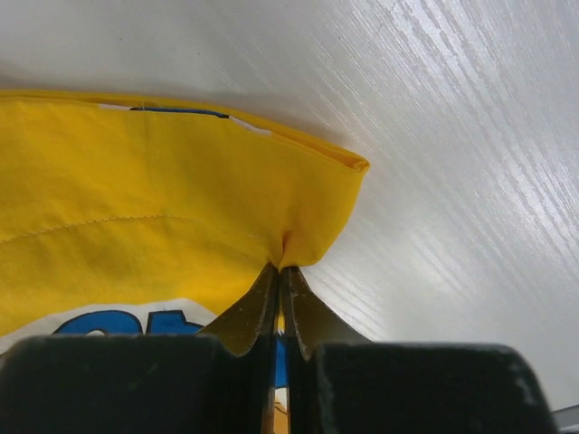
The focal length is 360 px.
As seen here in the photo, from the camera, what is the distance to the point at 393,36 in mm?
94

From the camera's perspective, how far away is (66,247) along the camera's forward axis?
135mm

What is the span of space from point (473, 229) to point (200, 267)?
108 millimetres

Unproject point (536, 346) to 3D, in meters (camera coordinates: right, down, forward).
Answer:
(0.131, 0.067, 0.186)

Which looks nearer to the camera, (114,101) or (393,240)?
(114,101)

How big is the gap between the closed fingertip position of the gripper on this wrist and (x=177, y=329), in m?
0.060

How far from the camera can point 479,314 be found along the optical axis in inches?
6.60

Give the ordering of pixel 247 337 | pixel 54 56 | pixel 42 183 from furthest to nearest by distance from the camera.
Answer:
pixel 42 183, pixel 54 56, pixel 247 337

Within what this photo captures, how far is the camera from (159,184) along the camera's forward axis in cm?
12.3

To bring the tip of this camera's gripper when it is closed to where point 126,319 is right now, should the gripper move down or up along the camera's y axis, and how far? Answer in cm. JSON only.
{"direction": "down", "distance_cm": 2.5}

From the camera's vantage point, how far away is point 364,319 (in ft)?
0.556

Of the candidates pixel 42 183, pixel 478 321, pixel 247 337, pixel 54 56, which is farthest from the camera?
pixel 478 321

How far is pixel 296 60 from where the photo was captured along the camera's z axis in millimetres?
98

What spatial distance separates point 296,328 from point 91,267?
100mm

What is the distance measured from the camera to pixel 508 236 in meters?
0.138

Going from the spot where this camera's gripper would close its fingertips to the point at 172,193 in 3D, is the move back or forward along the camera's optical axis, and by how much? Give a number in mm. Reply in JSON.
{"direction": "back", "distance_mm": 24}

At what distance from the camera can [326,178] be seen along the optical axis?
11.8 centimetres

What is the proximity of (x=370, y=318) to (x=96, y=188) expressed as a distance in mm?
129

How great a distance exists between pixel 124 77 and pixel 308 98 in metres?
0.053

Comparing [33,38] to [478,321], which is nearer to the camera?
[33,38]

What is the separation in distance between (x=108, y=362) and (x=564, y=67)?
0.421 feet

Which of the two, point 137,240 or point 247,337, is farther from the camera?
point 137,240

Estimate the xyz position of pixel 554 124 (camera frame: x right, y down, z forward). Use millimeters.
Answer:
(83, -30, 109)

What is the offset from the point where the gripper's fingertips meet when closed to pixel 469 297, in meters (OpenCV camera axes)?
(0.086, 0.015, 0.011)

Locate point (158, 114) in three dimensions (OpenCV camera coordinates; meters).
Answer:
(-0.040, -0.032, 0.107)

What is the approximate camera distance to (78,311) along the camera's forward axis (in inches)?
6.01

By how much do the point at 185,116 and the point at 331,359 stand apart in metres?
0.094
